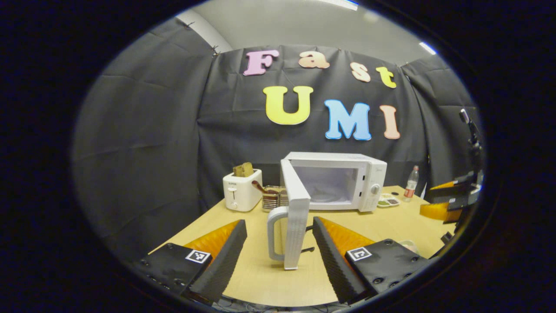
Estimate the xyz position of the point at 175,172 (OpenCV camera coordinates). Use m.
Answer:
(-0.628, 0.088, 0.683)

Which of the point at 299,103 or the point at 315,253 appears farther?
the point at 299,103

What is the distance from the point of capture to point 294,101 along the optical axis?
881 mm

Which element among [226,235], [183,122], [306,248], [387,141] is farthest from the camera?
[387,141]

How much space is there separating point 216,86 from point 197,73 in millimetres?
230

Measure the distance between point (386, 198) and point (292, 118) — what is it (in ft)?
2.720

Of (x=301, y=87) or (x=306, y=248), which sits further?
(x=301, y=87)

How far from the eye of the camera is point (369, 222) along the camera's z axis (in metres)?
0.428

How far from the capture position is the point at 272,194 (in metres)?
0.584

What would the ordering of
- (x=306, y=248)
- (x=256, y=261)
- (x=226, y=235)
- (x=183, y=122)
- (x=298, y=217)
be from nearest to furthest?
(x=226, y=235)
(x=298, y=217)
(x=256, y=261)
(x=306, y=248)
(x=183, y=122)

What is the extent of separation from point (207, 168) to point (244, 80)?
2.630 ft

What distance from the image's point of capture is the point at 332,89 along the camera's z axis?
84.2 centimetres

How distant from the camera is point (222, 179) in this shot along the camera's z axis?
949 millimetres

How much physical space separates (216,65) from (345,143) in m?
1.288

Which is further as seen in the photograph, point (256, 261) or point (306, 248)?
point (306, 248)

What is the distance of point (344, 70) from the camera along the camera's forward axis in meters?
0.799

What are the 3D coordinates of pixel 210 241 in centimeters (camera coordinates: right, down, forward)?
(-5.7, 7.9, 8.9)

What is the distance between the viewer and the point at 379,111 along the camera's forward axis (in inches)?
32.27

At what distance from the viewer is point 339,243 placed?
8.5 centimetres

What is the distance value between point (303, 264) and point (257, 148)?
78.8 cm

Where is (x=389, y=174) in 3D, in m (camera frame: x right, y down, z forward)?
(0.882, 0.124, 0.829)

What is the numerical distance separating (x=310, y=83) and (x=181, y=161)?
1.077 meters

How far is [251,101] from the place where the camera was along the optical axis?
34.71 inches
